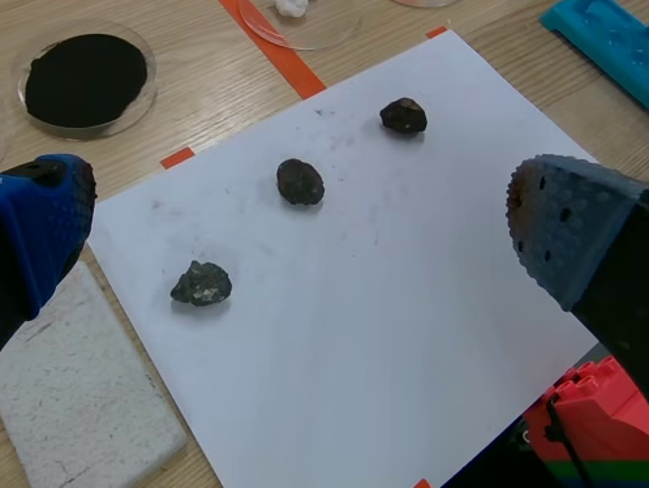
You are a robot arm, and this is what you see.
Would a gripper entering from the right border of the photo reach the dark rock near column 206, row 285 sooner than one entering from the left border?
=> no
Sweeping your eyes across from the right edge, would the dark rock be seen before or after the midpoint?
=> after
